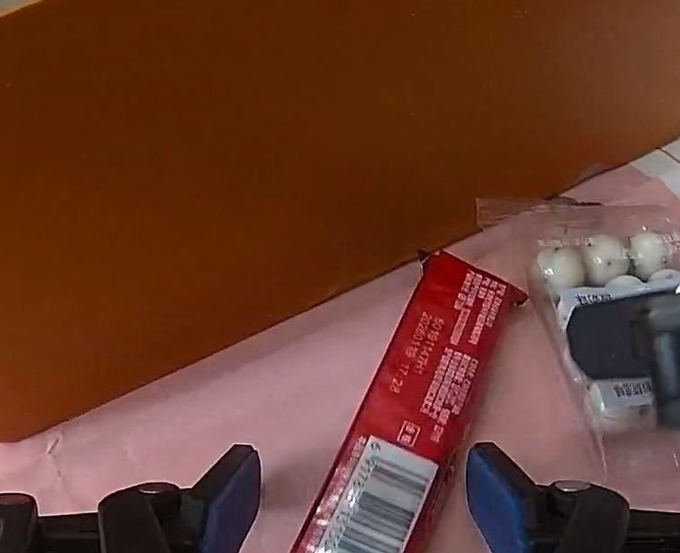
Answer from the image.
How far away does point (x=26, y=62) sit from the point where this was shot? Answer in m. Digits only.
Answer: 0.109
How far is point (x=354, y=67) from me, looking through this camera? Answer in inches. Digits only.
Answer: 5.9
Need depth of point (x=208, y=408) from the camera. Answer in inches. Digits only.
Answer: 7.1
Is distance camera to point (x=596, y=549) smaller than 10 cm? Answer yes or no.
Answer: Yes.
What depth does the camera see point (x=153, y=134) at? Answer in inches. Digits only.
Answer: 5.3
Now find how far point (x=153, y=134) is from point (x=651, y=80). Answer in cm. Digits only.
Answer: 17.7
